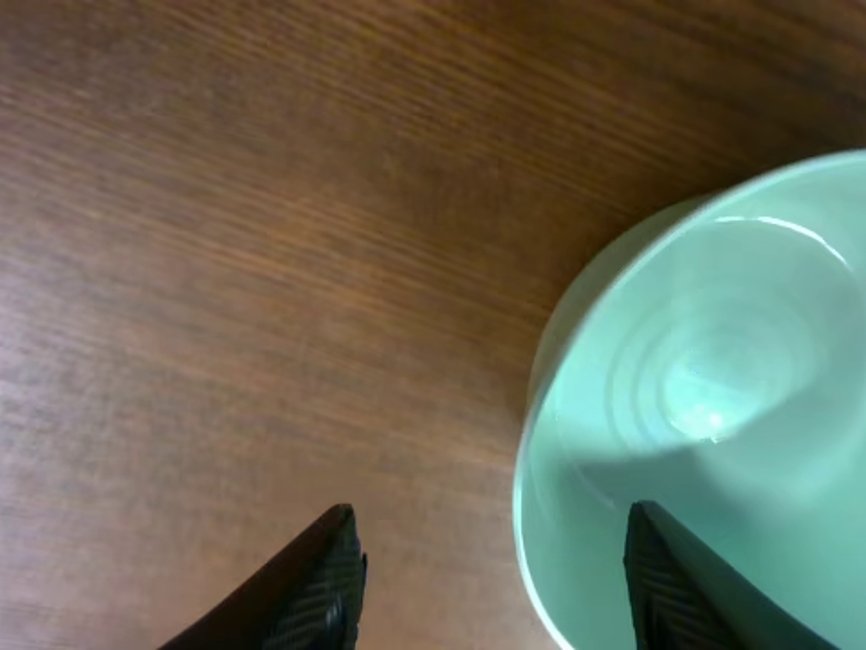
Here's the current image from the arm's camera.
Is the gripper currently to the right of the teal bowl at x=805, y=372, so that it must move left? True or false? false
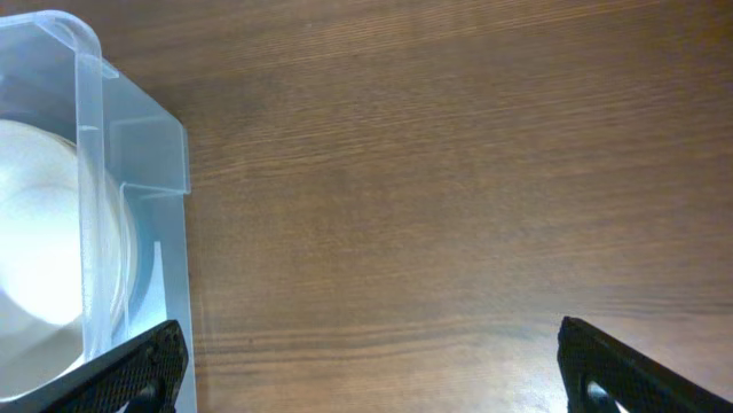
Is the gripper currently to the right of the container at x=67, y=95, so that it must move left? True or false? true
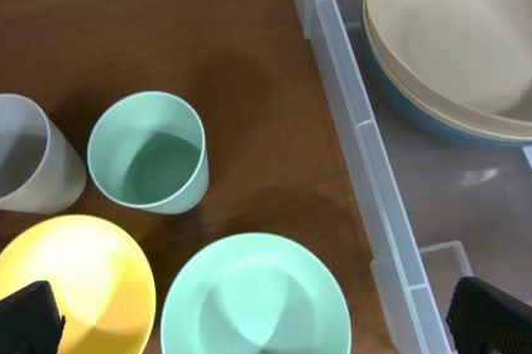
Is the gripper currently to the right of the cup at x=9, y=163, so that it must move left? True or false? true
